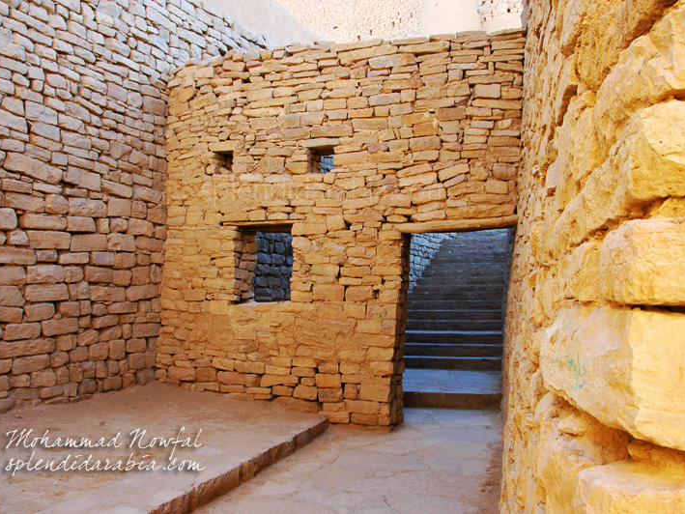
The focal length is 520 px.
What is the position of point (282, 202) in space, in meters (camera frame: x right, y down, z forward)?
(-0.66, -0.61, 5.73)

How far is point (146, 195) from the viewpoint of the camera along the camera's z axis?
6.22 meters

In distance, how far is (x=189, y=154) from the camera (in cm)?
629

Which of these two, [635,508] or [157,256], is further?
[157,256]

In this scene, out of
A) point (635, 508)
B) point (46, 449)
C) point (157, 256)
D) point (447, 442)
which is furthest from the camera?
point (157, 256)

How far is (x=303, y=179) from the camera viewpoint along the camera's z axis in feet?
18.6

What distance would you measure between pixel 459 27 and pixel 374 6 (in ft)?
8.67

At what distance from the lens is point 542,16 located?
2.88 metres

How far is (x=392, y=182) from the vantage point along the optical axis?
5336mm

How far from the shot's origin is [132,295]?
601 centimetres

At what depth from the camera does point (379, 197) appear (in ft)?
17.6

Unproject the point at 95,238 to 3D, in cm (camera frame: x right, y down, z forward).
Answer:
(-269, -21, 564)

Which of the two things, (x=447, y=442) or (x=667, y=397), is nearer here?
(x=667, y=397)

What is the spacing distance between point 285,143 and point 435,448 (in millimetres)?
3554

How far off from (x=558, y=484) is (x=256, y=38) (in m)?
7.93

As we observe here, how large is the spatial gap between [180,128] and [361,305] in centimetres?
322

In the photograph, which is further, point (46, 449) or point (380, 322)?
point (380, 322)

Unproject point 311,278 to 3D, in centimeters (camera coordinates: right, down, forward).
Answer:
(-33, 23, 555)

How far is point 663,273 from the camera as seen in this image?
30.2 inches

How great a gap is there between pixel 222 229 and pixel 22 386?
2.52m

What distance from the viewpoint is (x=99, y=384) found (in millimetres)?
5640

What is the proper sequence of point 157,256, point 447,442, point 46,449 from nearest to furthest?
point 46,449 < point 447,442 < point 157,256

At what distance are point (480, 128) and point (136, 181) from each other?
3.96m
